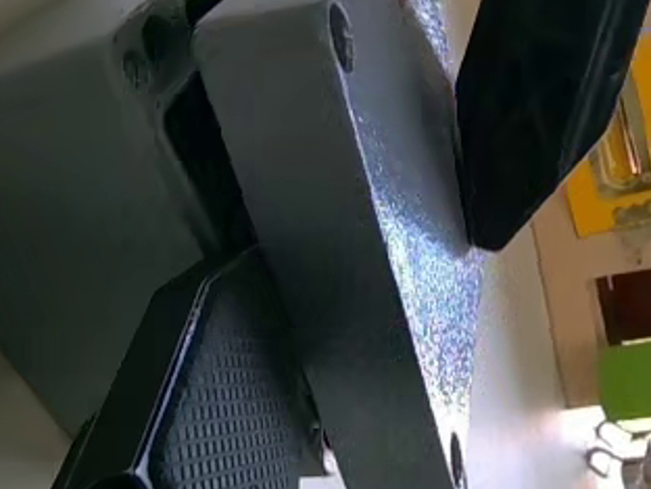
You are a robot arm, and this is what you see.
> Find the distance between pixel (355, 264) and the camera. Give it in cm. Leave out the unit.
8.7
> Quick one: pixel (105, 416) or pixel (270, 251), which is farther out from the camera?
pixel (270, 251)
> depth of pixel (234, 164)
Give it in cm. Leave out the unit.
8.4
